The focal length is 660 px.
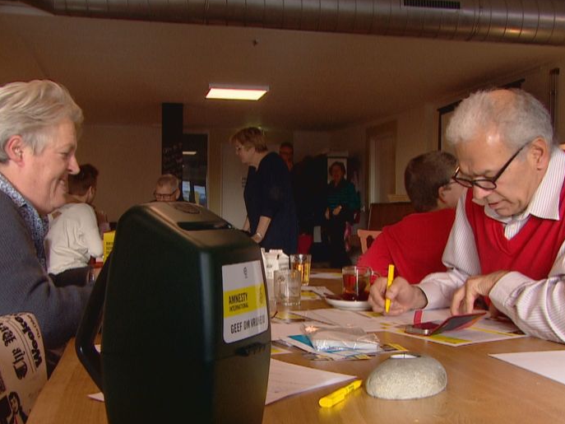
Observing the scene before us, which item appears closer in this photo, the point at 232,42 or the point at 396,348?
the point at 396,348

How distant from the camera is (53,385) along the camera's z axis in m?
1.16

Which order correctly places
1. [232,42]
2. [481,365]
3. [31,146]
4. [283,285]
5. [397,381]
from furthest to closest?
1. [232,42]
2. [283,285]
3. [31,146]
4. [481,365]
5. [397,381]

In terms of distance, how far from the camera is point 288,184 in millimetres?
5220

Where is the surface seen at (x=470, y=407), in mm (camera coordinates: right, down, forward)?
(290, 300, 996)

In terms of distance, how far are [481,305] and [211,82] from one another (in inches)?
300

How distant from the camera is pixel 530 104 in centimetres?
187

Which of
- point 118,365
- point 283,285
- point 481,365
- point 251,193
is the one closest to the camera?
point 118,365

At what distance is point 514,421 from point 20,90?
1.52 meters

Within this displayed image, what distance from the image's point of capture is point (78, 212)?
3.89 m

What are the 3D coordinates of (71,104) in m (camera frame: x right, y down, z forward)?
(-0.61, -0.31, 1.95)

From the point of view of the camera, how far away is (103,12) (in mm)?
5263

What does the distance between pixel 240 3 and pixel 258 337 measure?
491cm

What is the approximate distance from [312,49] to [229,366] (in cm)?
707

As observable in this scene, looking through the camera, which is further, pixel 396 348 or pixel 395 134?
pixel 395 134

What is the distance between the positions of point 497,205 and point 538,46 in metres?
5.69

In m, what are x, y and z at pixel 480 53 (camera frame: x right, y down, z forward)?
(2.29, -1.84, 7.53)

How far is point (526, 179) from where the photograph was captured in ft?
6.23

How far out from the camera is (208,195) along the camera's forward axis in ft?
47.3

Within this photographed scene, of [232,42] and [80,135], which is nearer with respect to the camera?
[80,135]

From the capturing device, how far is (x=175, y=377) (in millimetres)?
691

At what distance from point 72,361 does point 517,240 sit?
1350 millimetres

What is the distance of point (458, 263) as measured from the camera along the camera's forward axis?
233 cm
